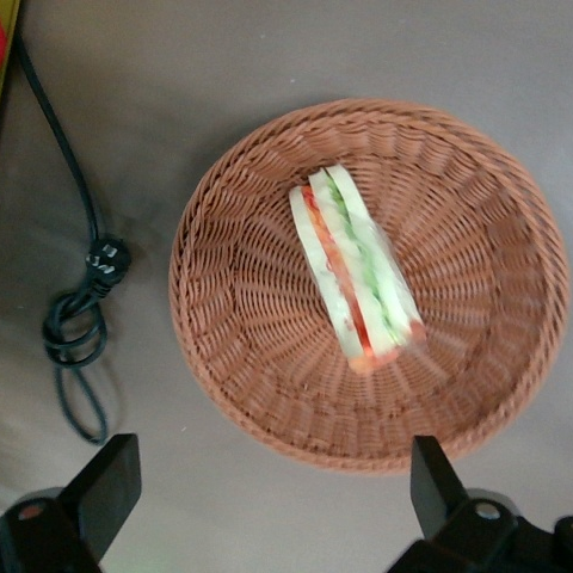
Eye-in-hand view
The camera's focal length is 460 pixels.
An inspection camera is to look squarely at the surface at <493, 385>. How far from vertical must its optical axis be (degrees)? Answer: 56 deg
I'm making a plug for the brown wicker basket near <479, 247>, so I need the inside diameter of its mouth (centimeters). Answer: 27.3 centimetres
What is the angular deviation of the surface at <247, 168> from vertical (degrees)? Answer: 32 deg
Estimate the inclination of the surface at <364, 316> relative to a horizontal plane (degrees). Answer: 40 deg
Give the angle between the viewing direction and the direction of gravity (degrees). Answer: 21 deg
